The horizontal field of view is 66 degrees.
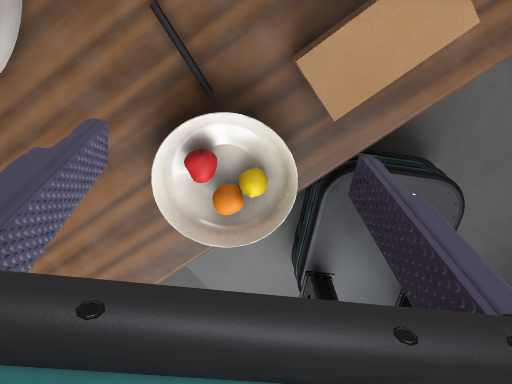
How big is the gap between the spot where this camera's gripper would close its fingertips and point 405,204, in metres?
0.09

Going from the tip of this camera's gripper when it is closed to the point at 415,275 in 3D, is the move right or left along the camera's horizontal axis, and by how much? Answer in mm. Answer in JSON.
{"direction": "right", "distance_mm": 67}

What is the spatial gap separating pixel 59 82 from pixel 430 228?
0.59 metres

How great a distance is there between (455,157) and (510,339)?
156.4 centimetres

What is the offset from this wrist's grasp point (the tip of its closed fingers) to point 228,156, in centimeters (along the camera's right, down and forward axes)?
(-3.3, -3.9, 41.9)

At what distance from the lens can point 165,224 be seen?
2.237 feet

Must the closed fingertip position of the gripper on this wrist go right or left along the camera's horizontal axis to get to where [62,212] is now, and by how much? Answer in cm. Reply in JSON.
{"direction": "left", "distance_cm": 6.1}

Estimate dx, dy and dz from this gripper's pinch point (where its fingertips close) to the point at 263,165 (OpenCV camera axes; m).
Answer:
(0.023, -0.025, 0.422)

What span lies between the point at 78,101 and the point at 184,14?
0.676ft

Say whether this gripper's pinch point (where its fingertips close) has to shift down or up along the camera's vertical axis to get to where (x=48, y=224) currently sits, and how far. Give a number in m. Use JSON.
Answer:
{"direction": "down", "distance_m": 0.028}

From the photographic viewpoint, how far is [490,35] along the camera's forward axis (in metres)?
0.57

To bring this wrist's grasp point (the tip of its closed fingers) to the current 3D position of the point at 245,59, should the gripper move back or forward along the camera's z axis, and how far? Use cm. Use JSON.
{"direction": "forward", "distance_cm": 36.6}

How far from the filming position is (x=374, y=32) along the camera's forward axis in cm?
51.0

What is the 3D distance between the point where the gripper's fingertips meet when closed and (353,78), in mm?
382

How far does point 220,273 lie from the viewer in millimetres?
1655

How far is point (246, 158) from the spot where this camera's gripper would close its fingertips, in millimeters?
422

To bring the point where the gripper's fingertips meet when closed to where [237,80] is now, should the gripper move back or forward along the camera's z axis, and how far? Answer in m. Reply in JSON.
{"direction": "forward", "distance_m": 0.378}

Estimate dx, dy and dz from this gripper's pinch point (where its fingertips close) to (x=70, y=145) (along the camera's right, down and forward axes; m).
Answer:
(-0.063, -0.002, -0.049)

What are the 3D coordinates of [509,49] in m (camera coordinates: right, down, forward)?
(0.369, -0.208, 0.575)

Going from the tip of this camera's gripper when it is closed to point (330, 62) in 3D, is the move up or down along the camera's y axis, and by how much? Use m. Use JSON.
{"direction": "up", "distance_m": 0.155}
